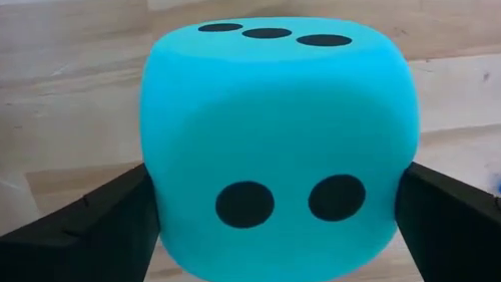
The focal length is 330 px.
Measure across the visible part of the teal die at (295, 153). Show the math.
Actual size ~ 7.4 cm
Edge pixels: (142, 153), (415, 153)
Size in the image = 415 - 142 = 273 px
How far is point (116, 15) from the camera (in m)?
0.15
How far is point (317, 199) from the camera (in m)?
0.09
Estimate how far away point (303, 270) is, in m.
0.09
